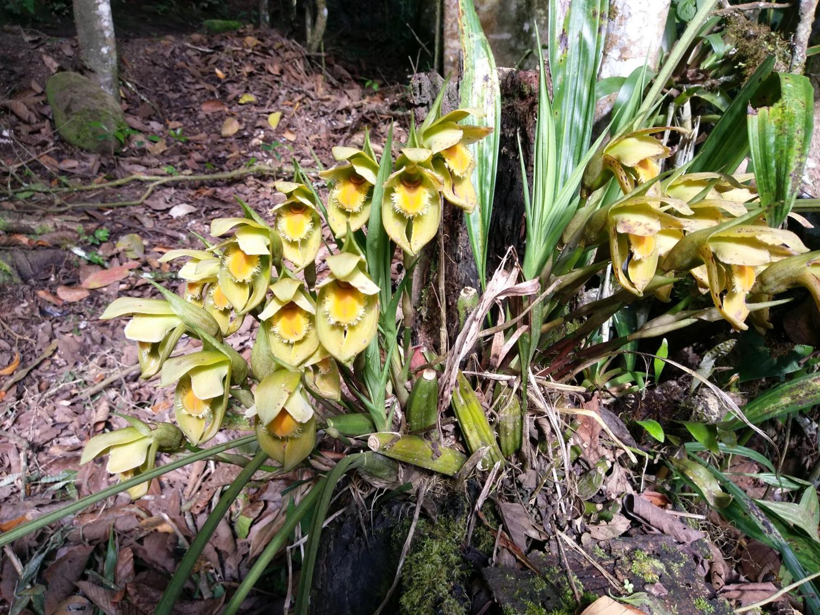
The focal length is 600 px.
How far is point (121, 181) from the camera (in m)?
1.396
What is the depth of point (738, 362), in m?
0.759
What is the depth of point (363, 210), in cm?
50.9
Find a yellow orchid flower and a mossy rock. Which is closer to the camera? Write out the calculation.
Yellow orchid flower: pixel (733, 260), depth ≈ 46.2 cm
Mossy rock: pixel (85, 113), depth ≈ 151.0 cm
Comparison: 46.2 < 151.0
Closer to the camera: yellow orchid flower
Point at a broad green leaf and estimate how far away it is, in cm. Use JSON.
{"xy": [780, 142], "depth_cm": 57.3}
